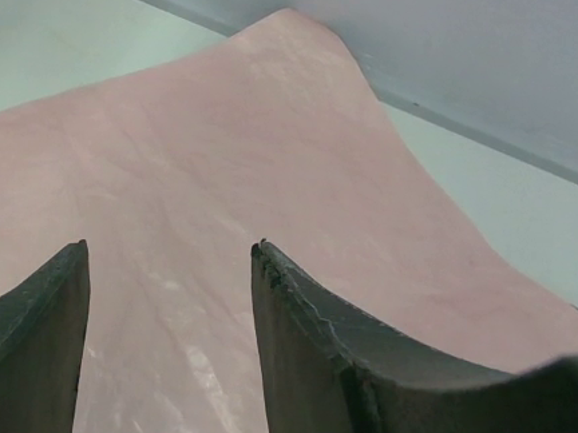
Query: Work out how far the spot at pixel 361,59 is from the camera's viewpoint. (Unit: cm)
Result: about 56.8 cm
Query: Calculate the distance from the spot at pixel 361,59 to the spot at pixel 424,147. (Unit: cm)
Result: about 10.4 cm
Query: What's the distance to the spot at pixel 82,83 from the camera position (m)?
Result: about 0.465 m
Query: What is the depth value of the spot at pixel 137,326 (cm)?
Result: about 37.7 cm
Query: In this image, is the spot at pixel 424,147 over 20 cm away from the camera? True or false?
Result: true
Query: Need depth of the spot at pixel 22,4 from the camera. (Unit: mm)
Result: about 491 mm
